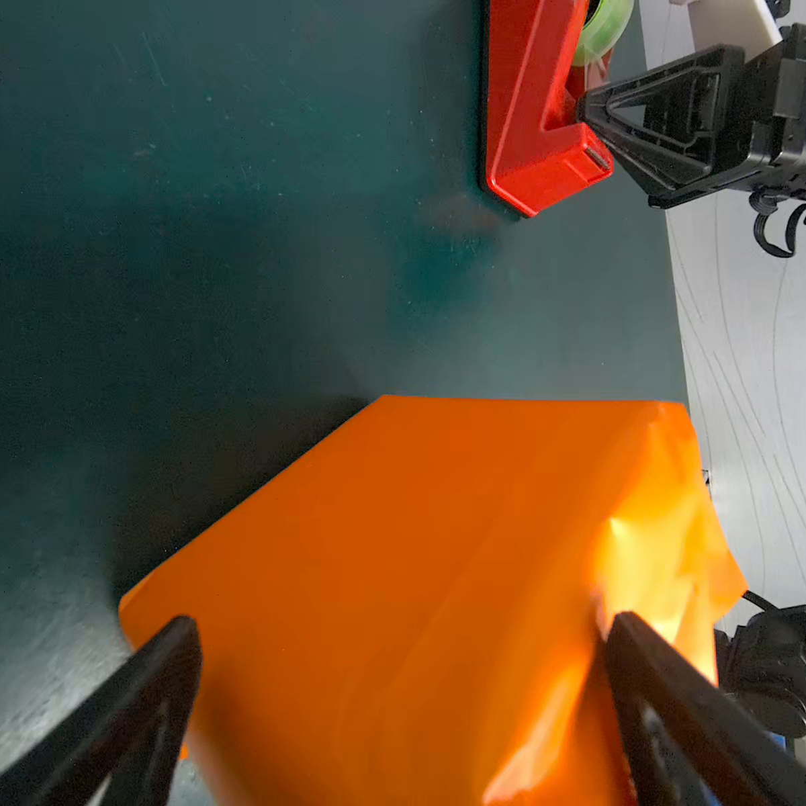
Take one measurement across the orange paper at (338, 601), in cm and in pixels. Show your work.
Actual size ≈ 18.5 cm
Opposite edges: (122, 601), (738, 601)
Size in pixels = 738 - 122 = 616 px
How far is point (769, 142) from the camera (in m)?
0.237
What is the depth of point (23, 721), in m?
0.127
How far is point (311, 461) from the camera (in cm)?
17.7
